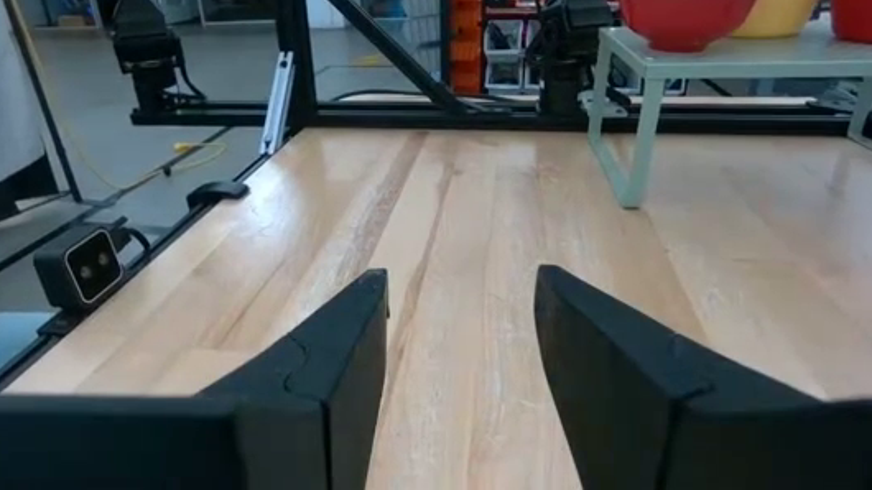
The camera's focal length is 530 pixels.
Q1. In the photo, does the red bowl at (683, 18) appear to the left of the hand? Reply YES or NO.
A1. NO

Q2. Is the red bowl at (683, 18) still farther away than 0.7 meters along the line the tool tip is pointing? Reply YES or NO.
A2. NO

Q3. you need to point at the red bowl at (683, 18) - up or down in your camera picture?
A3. Up, as the camera sees it.

